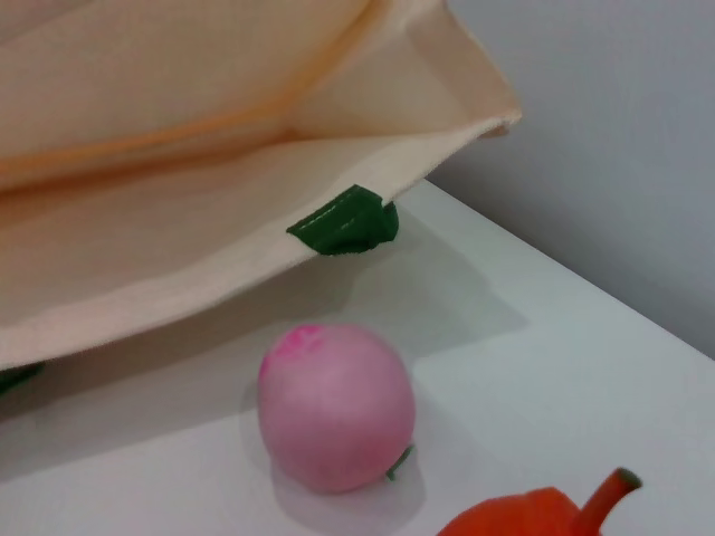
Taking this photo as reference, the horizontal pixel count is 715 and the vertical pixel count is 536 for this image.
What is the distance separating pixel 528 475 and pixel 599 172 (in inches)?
8.14

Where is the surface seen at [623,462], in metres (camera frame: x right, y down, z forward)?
(0.111, 0.083, 0.293)

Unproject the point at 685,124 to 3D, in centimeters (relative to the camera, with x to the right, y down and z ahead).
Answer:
(16.8, -7.6, 35.8)

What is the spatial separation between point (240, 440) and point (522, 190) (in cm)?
27.2

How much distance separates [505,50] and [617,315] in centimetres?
18.8

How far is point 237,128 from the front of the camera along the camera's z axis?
1.273 ft

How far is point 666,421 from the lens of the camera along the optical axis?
1.024 feet

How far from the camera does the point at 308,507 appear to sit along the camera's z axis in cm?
26.6

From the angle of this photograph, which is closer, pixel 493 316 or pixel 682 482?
pixel 682 482

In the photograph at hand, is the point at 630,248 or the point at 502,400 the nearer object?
the point at 502,400

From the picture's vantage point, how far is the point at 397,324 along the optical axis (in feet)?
1.18

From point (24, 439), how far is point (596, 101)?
1.133 ft

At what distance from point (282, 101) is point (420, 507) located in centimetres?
23.3

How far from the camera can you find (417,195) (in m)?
0.48

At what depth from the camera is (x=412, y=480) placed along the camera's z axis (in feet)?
0.91

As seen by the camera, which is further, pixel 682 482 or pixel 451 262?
pixel 451 262

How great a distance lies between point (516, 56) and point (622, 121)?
0.288 feet

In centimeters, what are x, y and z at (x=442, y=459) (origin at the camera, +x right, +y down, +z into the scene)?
(3.3, 8.1, 28.8)

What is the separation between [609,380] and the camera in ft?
1.09

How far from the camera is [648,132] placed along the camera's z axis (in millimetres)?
378

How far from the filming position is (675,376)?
1.102 ft
